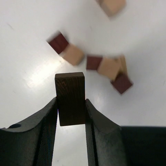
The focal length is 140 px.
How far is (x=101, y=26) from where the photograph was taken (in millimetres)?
251

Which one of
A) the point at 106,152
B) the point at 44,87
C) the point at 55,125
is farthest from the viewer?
the point at 44,87

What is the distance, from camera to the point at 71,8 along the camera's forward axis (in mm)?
248

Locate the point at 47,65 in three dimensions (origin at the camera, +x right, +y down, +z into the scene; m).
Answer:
(-0.070, -0.034, 0.265)

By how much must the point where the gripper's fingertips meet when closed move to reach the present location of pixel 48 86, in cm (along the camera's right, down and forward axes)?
(-5.8, -1.1, 12.3)

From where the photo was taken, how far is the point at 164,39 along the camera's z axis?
252mm

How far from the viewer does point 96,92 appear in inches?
10.68

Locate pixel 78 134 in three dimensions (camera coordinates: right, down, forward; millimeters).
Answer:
(-11, 110, 286)

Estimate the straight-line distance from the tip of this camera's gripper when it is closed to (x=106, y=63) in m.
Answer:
0.100

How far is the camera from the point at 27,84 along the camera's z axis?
27.3 cm

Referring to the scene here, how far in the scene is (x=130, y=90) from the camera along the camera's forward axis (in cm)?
26.9

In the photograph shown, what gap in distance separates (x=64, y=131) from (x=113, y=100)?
12.1 centimetres

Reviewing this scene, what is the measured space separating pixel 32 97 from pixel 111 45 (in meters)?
0.189

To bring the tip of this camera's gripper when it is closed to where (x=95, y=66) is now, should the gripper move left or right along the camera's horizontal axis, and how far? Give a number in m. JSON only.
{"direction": "right", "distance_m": 0.035}

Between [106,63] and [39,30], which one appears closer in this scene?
[106,63]

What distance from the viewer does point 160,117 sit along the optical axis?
276mm

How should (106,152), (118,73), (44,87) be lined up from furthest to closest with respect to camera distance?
(44,87) → (118,73) → (106,152)

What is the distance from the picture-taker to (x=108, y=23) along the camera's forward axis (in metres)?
0.250

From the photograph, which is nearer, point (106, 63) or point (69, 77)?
point (69, 77)

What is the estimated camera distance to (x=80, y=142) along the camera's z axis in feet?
0.158

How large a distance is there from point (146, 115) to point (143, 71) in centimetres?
8.9

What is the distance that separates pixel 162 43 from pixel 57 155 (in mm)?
259

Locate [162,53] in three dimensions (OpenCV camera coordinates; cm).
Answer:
(14.8, -5.5, 25.6)

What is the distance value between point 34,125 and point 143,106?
0.820 ft

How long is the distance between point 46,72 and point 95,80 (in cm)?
9.9

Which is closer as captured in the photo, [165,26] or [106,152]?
[106,152]

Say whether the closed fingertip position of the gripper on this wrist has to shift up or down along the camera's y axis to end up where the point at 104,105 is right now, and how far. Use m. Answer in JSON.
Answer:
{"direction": "down", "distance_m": 0.026}
